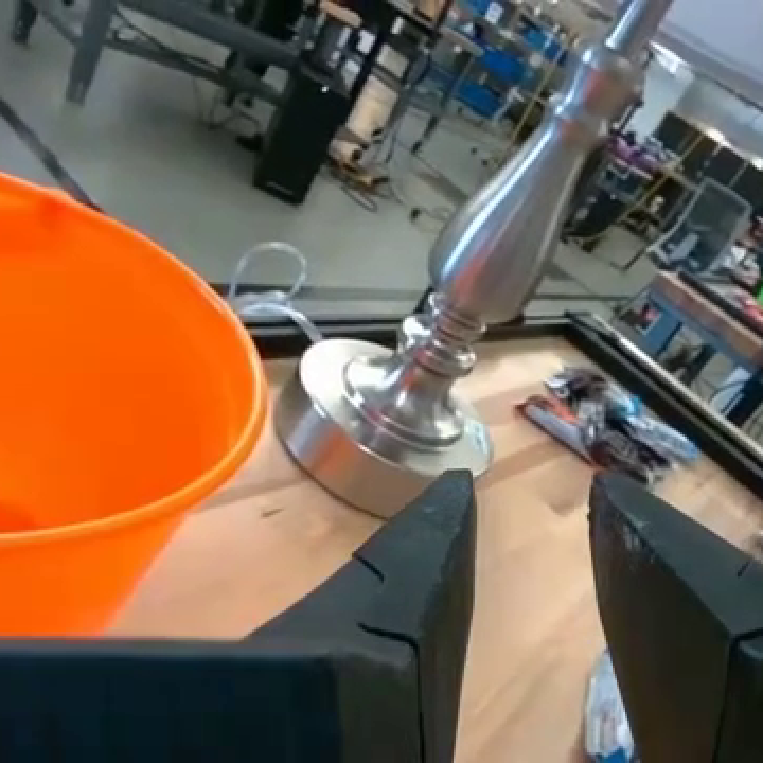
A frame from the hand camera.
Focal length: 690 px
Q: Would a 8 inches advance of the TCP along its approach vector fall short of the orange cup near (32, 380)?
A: no
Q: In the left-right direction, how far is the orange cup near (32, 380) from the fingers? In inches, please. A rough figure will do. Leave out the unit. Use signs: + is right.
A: -6
